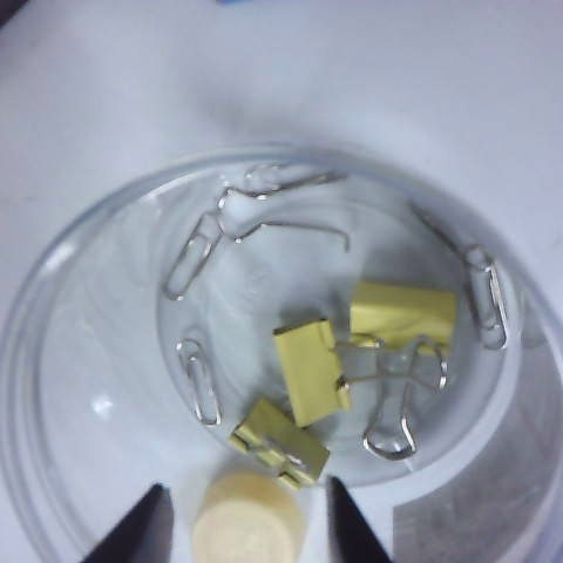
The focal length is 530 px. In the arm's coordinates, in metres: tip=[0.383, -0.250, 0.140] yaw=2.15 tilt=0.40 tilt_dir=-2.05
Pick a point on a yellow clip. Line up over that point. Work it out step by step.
Yellow clip: pixel (265, 434)
Where the gripper would land: (300, 403)
Gap right in the picture ≈ -0.010 m
Gap up in the picture ≈ -0.011 m
Picture right, in the arm's axes = (cos(yaw), sin(yaw)) = (cos(2.15), sin(2.15)) = (-0.547, 0.837)
Picture up, in the arm's axes = (-sin(yaw), cos(yaw)) = (-0.837, -0.547)
Move = gap right · picture right + gap up · picture up = -0.010 · (-0.547, 0.837) + (-0.011) · (-0.837, -0.547) = (0.015, -0.002) m
Target = tip + move = (0.383, -0.250) + (0.015, -0.002) = (0.398, -0.252) m
Length of the move = √(0.015² + (-0.002)²) = 0.015 m
Lined up already (within 0.02 m)? 0.015 < 0.02, so yes
